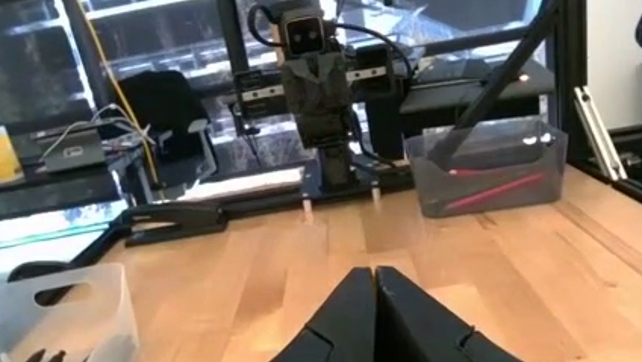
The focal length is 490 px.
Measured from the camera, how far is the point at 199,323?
0.486 metres

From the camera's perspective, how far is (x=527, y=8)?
119.18 inches

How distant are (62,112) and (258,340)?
3.192 m

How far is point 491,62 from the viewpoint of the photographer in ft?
4.495

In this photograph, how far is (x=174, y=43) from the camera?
307.5 centimetres

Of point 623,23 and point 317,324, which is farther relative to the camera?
point 623,23

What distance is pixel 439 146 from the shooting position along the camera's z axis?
67.9 cm

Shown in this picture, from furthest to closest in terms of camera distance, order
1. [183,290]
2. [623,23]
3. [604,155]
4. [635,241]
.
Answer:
[623,23]
[604,155]
[183,290]
[635,241]

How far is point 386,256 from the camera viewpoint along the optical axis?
0.552 meters

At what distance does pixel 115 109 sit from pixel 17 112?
141.4 centimetres

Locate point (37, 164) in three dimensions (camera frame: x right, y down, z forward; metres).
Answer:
(-1.165, -0.067, 2.029)

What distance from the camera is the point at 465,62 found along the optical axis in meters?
1.424

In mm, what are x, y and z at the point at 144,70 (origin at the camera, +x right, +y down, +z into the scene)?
(-1056, -659, 2989)

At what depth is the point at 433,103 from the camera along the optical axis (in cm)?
109.2

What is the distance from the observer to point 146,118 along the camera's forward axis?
276.4 cm

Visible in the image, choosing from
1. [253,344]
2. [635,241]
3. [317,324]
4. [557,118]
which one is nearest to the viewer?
[317,324]

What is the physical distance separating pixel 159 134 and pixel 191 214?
2.085 m

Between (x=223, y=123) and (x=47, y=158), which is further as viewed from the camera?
(x=223, y=123)

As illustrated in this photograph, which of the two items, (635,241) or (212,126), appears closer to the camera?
(635,241)

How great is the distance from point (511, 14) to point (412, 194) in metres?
2.737

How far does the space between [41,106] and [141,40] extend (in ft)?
2.541

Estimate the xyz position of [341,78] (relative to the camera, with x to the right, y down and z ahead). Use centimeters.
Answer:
(2.4, -11.9, 57.7)

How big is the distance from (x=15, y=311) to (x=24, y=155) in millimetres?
1862
